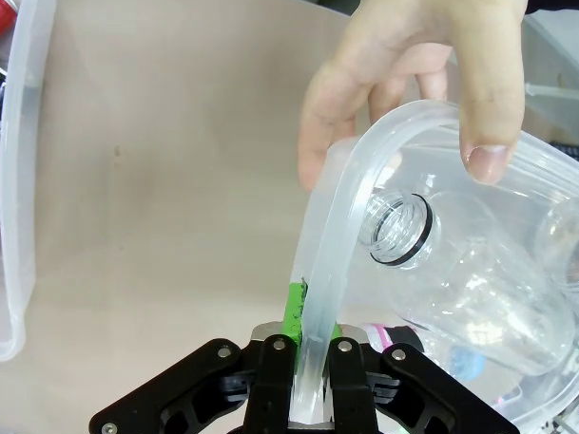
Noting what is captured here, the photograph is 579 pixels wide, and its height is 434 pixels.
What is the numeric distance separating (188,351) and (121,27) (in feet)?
1.120

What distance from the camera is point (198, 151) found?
30.1 centimetres

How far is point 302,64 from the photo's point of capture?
0.302 metres

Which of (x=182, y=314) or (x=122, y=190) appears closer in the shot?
(x=122, y=190)

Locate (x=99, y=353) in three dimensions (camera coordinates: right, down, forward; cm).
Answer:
(-21.6, 15.5, 32.9)

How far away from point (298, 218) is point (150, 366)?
24.1cm

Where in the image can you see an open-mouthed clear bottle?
(465, 279)

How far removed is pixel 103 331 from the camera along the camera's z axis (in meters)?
0.324

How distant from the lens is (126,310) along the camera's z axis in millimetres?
325

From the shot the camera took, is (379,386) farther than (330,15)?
No

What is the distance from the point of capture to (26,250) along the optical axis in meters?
0.272

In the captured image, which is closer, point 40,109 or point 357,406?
point 357,406

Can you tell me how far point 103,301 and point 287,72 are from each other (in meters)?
0.293

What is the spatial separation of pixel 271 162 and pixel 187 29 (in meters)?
0.147

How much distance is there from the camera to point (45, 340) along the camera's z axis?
0.305 meters

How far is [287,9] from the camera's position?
0.281 m

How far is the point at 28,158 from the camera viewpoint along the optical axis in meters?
0.253

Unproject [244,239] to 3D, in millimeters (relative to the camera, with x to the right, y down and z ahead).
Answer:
(-44, 23, 339)
